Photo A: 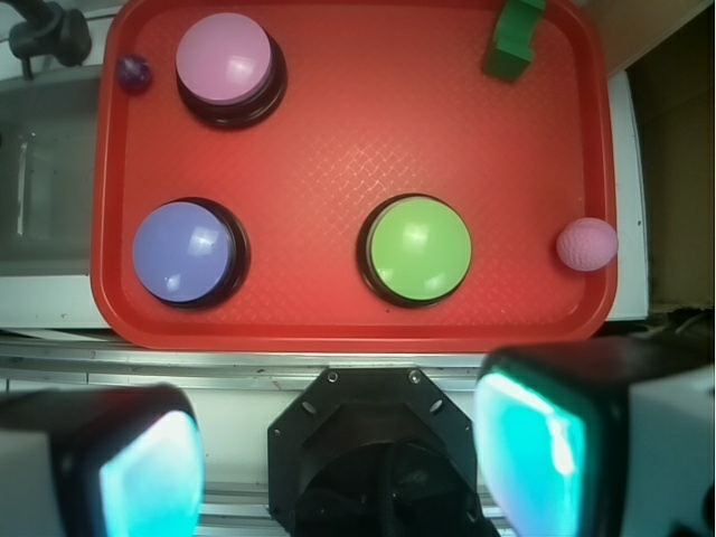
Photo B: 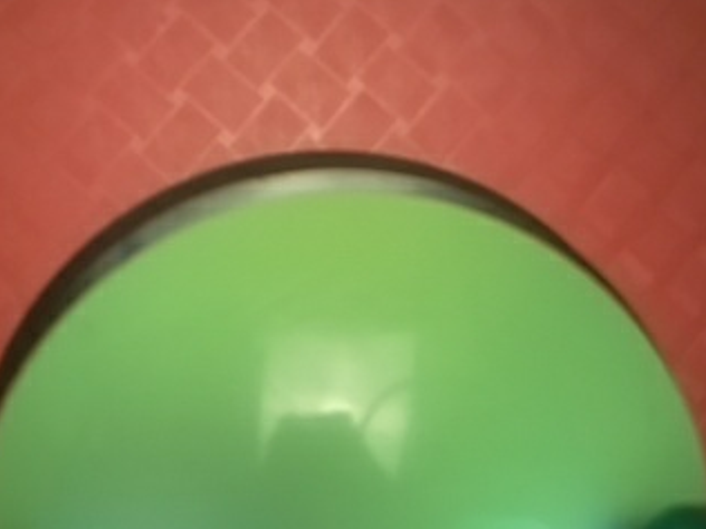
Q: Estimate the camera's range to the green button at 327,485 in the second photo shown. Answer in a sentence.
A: It's about 0.063 meters away.
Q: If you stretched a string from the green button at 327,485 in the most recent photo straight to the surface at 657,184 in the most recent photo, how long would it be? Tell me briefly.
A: Estimated: 0.070 meters.
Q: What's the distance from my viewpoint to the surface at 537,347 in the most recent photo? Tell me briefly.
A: 0.067 meters.
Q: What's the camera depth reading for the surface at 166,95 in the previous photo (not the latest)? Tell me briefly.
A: 0.289 meters.
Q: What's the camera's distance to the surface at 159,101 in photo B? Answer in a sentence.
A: It's roughly 0.100 meters from the lens.
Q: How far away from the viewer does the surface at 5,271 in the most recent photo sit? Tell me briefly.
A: Maybe 0.095 meters.
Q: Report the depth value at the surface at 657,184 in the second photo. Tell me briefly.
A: 0.106 meters, roughly.
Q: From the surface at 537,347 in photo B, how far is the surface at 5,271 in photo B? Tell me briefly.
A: Around 0.068 meters.
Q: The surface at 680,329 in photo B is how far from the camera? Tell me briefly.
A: Approximately 0.104 meters.
